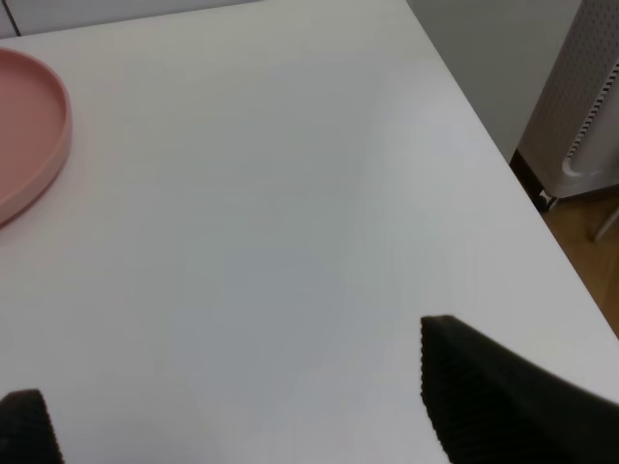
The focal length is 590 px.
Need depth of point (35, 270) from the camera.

Point (35, 270) sits about 370 millimeters away.

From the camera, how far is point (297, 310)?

I'd estimate 353 millimeters.

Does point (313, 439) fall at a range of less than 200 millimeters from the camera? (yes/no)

No

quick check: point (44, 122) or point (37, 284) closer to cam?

The nearer one is point (37, 284).

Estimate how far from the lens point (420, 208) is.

Looks like 406 millimeters.

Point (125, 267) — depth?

I'd estimate 372 millimeters.

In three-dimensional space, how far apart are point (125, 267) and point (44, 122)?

Around 161 millimeters.

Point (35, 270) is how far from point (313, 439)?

Best guess: 202 millimeters.

